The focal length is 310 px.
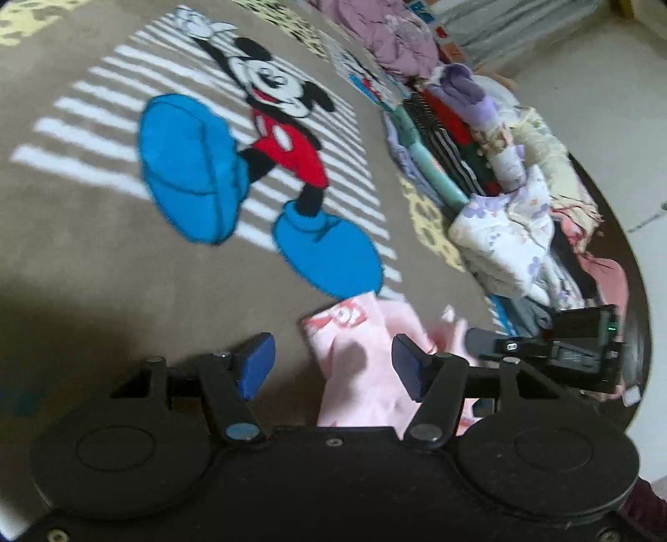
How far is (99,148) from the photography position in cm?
11.5

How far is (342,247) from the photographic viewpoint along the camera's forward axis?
9.13 inches

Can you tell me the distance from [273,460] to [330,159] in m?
0.281

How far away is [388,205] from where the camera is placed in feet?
1.137

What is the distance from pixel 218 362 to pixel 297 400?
0.064m

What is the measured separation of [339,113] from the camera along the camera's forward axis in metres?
0.374

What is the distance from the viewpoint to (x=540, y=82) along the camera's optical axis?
134.2 cm

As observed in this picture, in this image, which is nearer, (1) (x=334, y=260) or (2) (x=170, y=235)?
(2) (x=170, y=235)

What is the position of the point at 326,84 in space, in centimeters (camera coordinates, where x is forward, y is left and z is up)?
(41.0, 1.3, 27.6)

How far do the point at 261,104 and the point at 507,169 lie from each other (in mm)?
404

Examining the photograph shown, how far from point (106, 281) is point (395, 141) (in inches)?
18.27

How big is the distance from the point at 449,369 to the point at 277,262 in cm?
11.6

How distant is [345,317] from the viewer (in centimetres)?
17.9

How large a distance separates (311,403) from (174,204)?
12.2 centimetres

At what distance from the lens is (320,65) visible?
17.78 inches

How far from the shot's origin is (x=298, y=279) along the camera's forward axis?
0.182 m

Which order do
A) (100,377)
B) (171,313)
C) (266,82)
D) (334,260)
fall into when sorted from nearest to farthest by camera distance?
(100,377)
(171,313)
(334,260)
(266,82)

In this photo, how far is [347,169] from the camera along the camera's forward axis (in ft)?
1.007

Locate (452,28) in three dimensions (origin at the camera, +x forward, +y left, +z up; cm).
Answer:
(125.8, -65.5, 134.3)

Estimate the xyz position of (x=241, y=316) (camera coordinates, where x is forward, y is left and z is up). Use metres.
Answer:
(0.142, 0.045, -0.023)

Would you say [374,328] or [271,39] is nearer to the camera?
[374,328]

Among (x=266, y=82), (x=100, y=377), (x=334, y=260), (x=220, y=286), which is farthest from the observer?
(x=266, y=82)

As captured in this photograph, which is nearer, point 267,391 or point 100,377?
point 100,377
